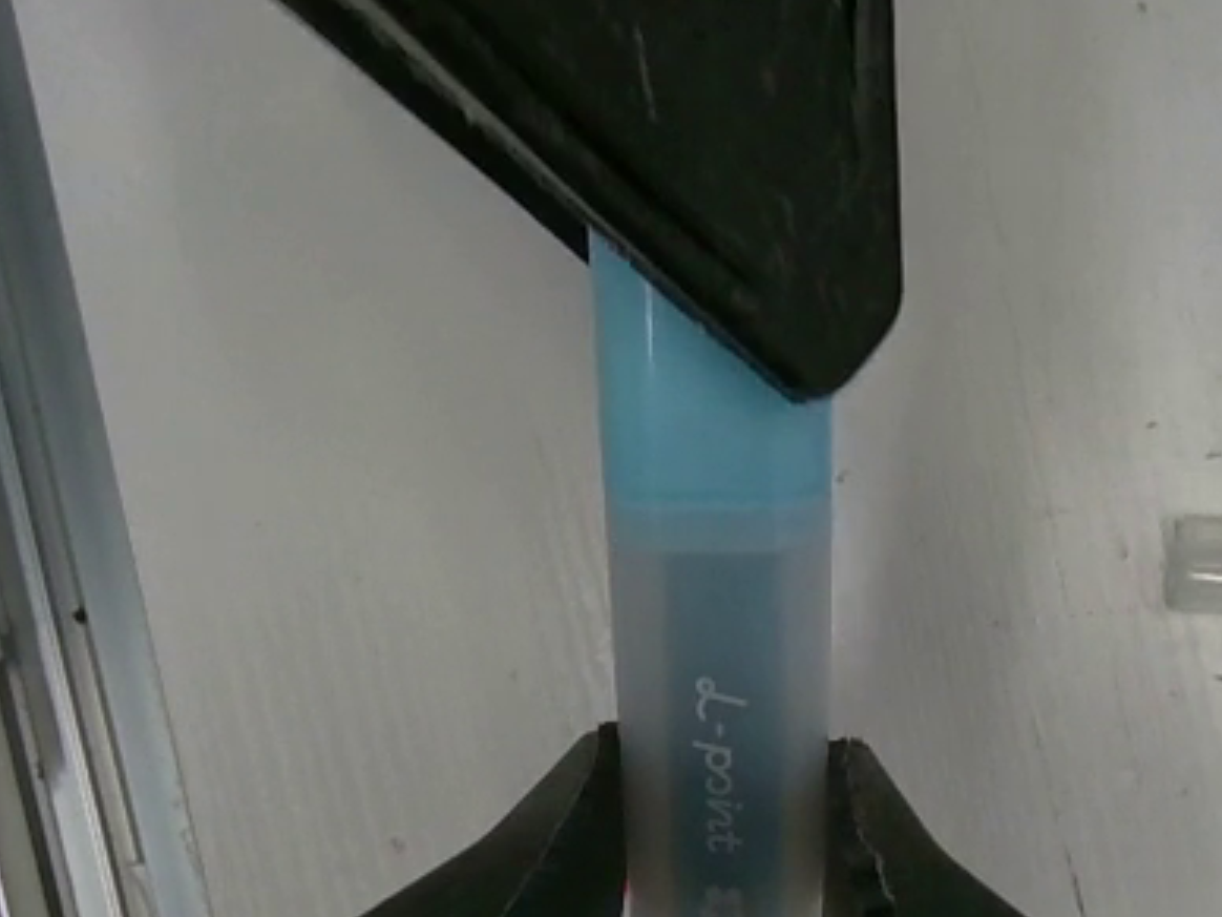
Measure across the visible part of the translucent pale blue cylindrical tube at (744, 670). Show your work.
Real span ≈ 2.4 cm
Edges: (618, 677), (826, 666)
Span in the image = √((826 − 618)² + (677 − 666)²) = 208 px
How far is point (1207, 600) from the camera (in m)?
0.192
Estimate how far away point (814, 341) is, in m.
0.109
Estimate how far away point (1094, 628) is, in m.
0.195
